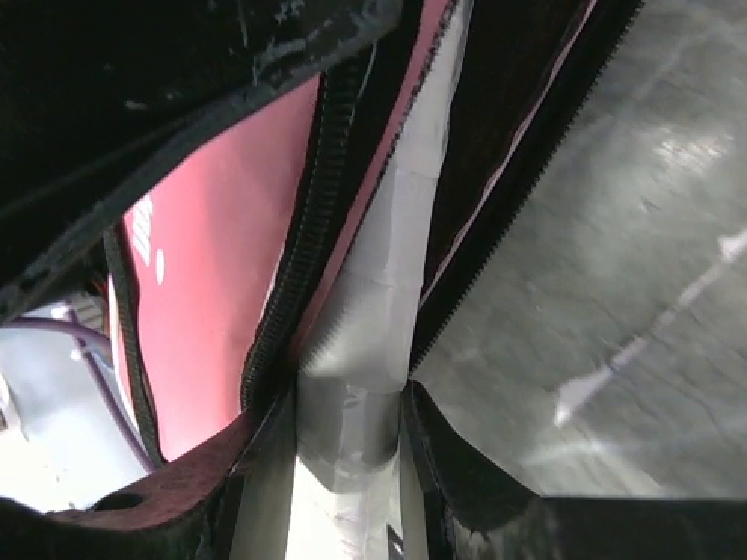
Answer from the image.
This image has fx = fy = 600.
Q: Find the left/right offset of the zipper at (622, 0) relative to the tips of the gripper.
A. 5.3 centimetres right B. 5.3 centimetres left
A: A
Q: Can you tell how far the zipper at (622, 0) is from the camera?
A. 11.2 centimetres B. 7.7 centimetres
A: A
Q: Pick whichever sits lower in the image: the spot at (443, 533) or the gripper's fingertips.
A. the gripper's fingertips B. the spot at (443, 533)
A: B
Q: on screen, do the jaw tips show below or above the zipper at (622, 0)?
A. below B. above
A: A
